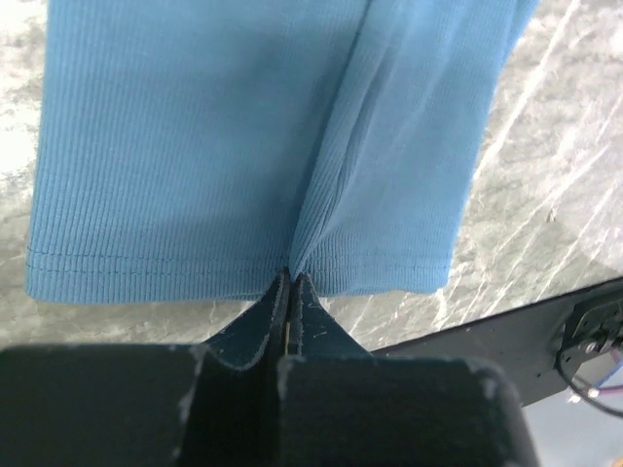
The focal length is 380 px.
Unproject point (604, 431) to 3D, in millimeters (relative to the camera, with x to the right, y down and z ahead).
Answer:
(406, 269, 519)

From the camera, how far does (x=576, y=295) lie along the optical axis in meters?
0.301

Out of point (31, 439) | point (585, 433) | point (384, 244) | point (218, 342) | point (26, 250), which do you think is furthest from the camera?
point (585, 433)

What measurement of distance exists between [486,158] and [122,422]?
8.00 inches

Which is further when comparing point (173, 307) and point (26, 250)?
point (173, 307)

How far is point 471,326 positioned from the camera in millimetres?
259

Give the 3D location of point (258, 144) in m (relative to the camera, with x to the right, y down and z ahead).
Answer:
(-0.019, -0.034, 0.140)

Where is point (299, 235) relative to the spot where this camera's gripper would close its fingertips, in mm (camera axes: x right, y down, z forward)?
(2, -18, 3)

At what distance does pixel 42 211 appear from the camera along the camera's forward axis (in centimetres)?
12.0

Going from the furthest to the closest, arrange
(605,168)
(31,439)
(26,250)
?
(605,168) → (26,250) → (31,439)

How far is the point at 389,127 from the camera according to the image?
0.154 metres

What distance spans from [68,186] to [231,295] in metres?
0.071

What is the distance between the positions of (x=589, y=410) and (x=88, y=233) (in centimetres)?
56.0

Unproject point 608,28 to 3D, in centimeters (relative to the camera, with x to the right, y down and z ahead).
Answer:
(15.0, -10.4, 18.9)

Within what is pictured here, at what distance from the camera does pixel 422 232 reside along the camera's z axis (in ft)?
0.590

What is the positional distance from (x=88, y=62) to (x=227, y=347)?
93 mm

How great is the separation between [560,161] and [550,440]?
38.3cm

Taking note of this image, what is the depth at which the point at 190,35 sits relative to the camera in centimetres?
11.6

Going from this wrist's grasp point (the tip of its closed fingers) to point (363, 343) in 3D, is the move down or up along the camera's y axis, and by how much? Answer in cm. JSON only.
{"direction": "down", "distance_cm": 4.5}

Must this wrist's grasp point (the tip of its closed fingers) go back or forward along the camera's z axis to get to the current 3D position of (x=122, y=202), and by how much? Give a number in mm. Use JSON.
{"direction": "back", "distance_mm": 22}

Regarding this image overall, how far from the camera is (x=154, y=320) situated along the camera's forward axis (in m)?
0.159

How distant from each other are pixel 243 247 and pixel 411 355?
0.149 meters

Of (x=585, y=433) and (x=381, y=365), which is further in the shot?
(x=585, y=433)

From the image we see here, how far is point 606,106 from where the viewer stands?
0.707 feet

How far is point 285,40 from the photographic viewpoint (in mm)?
129

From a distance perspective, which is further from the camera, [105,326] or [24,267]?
[105,326]

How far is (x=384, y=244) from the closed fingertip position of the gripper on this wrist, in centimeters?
4.8
